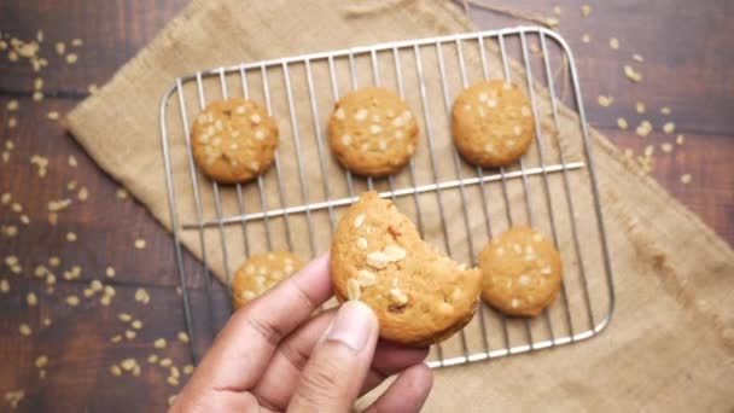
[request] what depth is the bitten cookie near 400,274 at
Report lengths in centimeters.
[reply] The bitten cookie near 400,274 sits about 43.1 centimeters away.
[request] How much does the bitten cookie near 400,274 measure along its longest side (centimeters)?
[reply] around 7.0 centimeters
